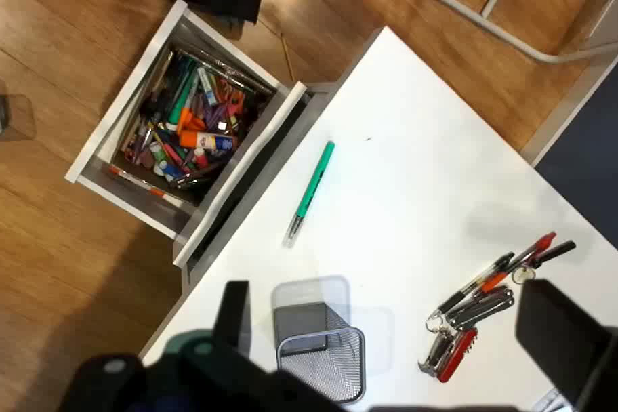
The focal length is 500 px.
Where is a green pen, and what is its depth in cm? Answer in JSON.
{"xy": [330, 144], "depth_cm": 57.5}
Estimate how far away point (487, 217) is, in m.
0.65
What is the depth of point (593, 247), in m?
0.70
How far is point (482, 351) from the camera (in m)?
0.71
